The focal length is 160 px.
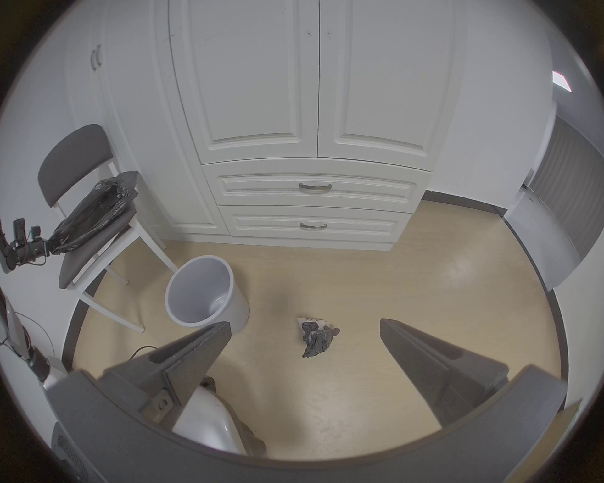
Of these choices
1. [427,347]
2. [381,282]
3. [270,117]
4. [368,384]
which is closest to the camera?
[427,347]

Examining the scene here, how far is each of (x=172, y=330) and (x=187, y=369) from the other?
76.3 cm

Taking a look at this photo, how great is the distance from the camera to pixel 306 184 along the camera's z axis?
527 millimetres

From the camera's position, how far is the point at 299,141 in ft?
1.38

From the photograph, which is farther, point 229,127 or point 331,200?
point 331,200

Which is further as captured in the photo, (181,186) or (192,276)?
(181,186)

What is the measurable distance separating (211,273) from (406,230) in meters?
1.04

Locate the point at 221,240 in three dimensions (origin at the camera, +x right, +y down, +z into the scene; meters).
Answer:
(-0.427, -0.012, 0.812)

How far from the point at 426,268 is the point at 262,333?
2.738 ft

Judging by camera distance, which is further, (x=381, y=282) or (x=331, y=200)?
(x=381, y=282)

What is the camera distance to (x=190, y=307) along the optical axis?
19.03 inches

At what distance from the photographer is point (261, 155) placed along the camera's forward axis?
0.46 metres

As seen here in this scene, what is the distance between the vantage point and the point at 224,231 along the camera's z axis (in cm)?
74.7

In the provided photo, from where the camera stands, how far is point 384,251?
0.79 m

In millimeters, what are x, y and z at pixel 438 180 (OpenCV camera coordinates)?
(1042, -473, 972)

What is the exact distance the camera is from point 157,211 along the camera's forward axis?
0.66 metres

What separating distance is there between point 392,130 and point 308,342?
0.64 m

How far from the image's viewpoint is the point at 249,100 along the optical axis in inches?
13.17

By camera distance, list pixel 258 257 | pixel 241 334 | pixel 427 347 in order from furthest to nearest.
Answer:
pixel 258 257 > pixel 241 334 > pixel 427 347

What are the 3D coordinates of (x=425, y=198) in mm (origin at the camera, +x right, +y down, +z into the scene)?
(1006, -360, 1103)

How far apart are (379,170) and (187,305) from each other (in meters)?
0.78

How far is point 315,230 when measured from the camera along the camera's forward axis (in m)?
0.70

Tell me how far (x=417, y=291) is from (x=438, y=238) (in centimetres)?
46.5
